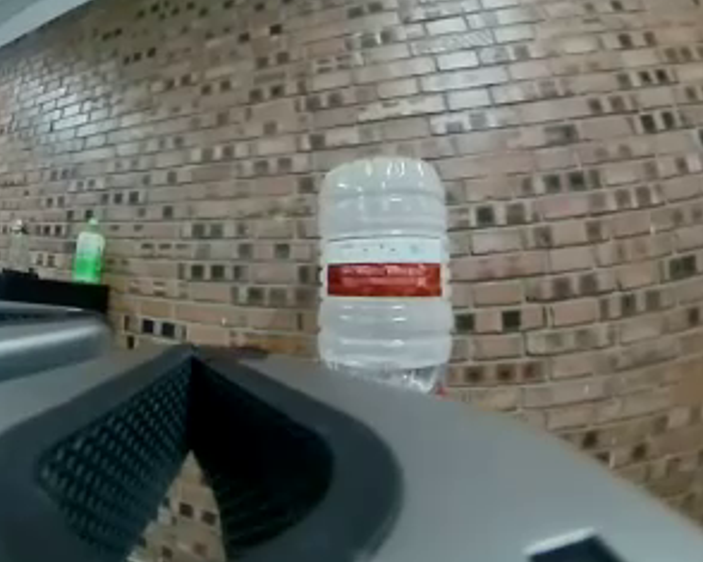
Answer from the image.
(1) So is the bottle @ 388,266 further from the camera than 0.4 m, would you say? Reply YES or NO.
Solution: YES
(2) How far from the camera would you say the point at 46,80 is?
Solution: 1.063 m
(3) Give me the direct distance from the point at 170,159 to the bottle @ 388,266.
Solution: 0.790 m
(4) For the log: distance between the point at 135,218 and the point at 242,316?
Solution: 0.480 m
